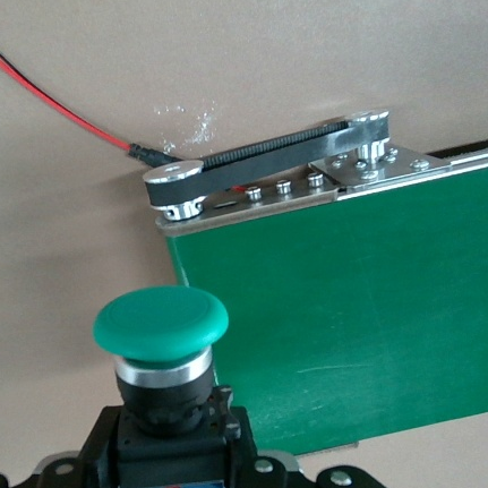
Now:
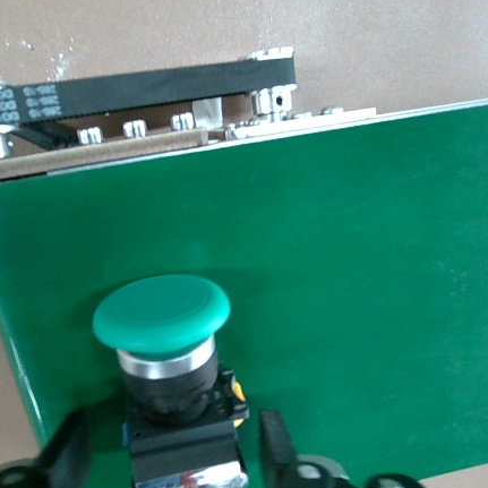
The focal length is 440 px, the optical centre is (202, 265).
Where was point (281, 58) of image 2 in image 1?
[377, 119]
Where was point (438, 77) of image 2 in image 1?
out of view
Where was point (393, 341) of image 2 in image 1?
[457, 319]
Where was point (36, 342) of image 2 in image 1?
hidden
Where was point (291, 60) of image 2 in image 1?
[385, 119]
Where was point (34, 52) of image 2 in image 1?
[186, 114]
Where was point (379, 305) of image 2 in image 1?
[448, 295]
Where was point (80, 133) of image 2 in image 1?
[248, 192]
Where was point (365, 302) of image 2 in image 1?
[437, 294]
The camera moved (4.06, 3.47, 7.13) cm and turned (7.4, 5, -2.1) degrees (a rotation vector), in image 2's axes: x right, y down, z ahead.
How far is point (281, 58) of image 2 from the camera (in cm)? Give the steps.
Match in image 1: (377, 119)
Lens distortion: small
Corrected for the turn = (377, 119) rotated by (-7.4, -5, 2.1) degrees = (333, 189)
Shift in y = 189 - 58 = 131 px
Pixels from centre = 189 - 265 = -76 px
Depth = (focal length * move down - pixels from centre * move ahead) / shift = (440 * 3.47 - (-76) * 7.13) / 131 = (1526.8 - (-541.88)) / 131 = 2068.68 / 131 = 15.8 cm
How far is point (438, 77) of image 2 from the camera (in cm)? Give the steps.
Match in image 1: out of view, so can't triangulate
Depth ≈ 20.6 cm
